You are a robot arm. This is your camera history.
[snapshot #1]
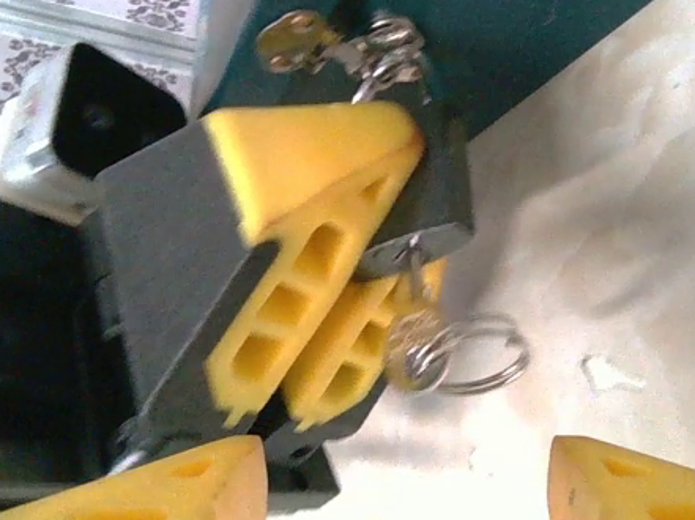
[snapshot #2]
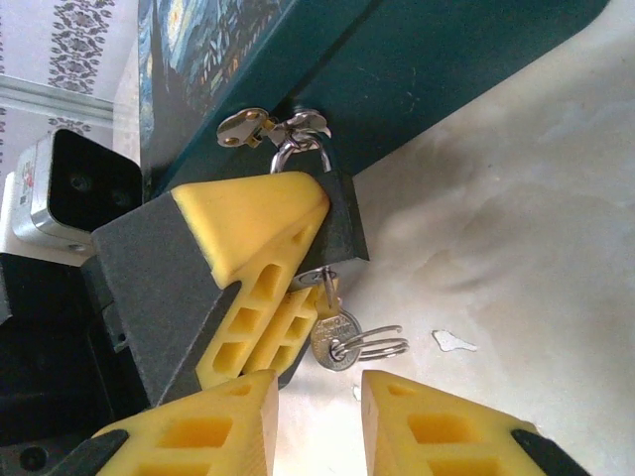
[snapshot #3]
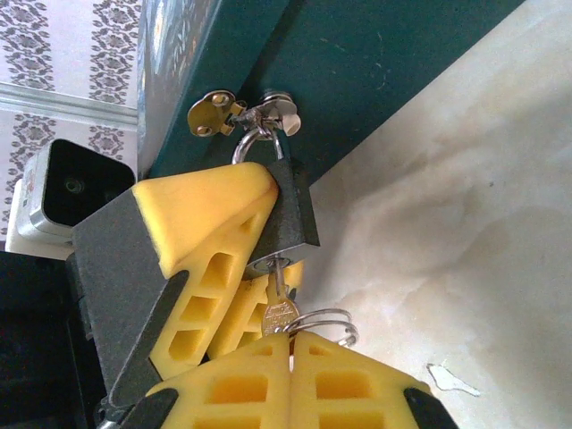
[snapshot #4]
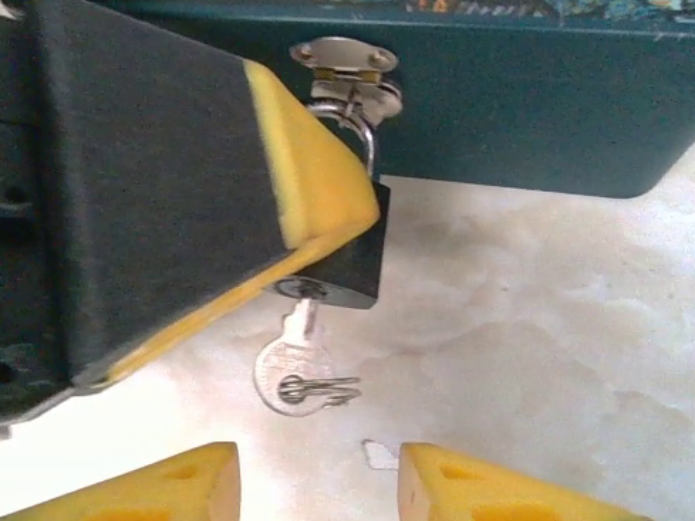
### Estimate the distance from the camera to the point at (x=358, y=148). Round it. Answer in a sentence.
Measured from the camera, the point at (x=358, y=148) is 15 cm away.

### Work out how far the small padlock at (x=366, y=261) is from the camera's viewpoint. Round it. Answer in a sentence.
The small padlock at (x=366, y=261) has a depth from the camera of 12 cm.

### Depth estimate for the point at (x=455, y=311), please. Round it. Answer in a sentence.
Seen from the camera, the point at (x=455, y=311) lies at a depth of 16 cm.

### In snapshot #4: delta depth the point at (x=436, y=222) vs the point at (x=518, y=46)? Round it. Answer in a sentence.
Along the optical axis, the point at (x=436, y=222) is offset behind the point at (x=518, y=46) by 6 cm.

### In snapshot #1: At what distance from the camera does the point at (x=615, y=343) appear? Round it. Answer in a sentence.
From where the picture was taken, the point at (x=615, y=343) is about 12 cm away.

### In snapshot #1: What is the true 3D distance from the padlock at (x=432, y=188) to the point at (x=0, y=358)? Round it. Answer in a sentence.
Measured point to point, the padlock at (x=432, y=188) and the point at (x=0, y=358) are 9 cm apart.

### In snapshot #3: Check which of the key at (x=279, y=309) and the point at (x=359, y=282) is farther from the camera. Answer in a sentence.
Looking at the key at (x=279, y=309) and the point at (x=359, y=282), the one further back is the point at (x=359, y=282).

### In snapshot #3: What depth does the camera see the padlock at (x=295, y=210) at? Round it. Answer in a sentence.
The picture puts the padlock at (x=295, y=210) at a depth of 10 cm.

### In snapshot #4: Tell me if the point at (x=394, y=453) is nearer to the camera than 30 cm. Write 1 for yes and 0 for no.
1

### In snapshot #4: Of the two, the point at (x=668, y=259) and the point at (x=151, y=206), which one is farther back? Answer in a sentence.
Out of the point at (x=668, y=259) and the point at (x=151, y=206), the one further from the camera is the point at (x=668, y=259).

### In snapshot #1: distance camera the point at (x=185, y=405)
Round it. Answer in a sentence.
The camera is separated from the point at (x=185, y=405) by 11 cm.

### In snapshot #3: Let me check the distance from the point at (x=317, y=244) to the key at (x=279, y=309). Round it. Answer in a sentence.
The Euclidean distance from the point at (x=317, y=244) to the key at (x=279, y=309) measures 2 cm.

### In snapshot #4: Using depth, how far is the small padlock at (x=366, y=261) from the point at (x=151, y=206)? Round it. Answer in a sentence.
The actual distance between the small padlock at (x=366, y=261) and the point at (x=151, y=206) is close to 6 cm.

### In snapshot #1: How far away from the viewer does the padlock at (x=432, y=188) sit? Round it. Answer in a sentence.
The padlock at (x=432, y=188) lies at roughly 12 cm from the camera.

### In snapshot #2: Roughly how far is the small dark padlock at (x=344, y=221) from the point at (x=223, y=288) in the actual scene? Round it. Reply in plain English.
Straight-line distance, the small dark padlock at (x=344, y=221) to the point at (x=223, y=288): 4 cm.

